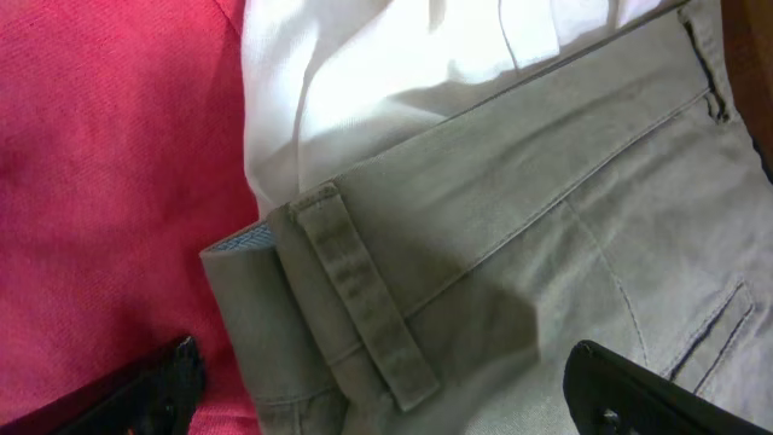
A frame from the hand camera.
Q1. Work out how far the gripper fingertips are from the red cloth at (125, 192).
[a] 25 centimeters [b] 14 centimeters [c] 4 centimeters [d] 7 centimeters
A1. d

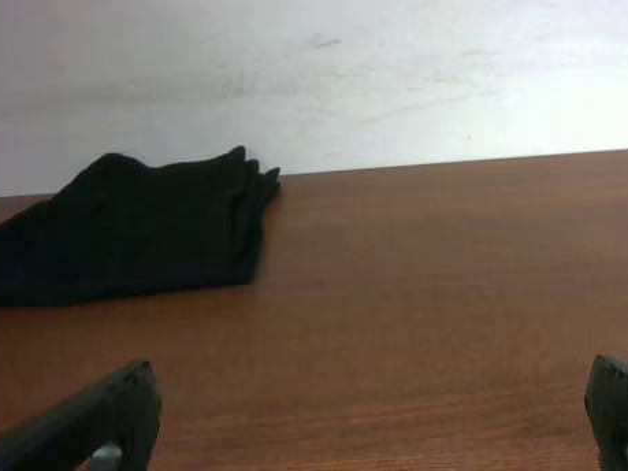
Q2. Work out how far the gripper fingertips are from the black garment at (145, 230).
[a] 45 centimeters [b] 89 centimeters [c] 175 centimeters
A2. a

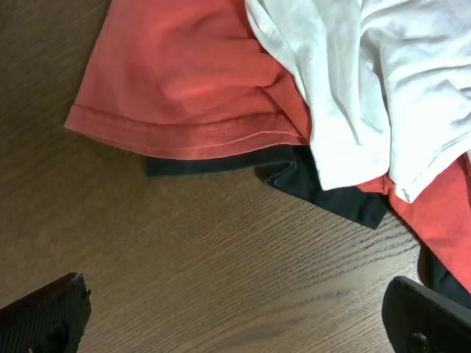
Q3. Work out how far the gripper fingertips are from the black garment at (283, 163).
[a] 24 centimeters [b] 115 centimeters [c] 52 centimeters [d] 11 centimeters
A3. d

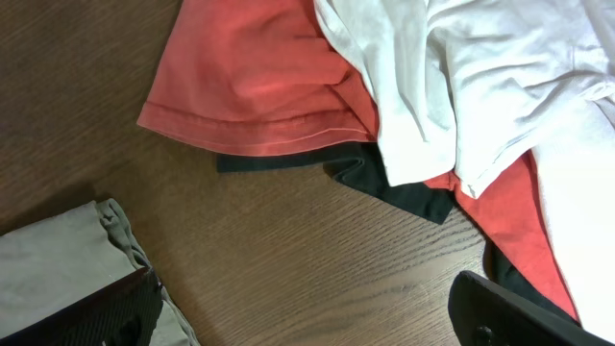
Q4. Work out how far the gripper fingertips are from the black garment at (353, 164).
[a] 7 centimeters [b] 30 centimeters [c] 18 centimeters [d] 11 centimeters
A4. d

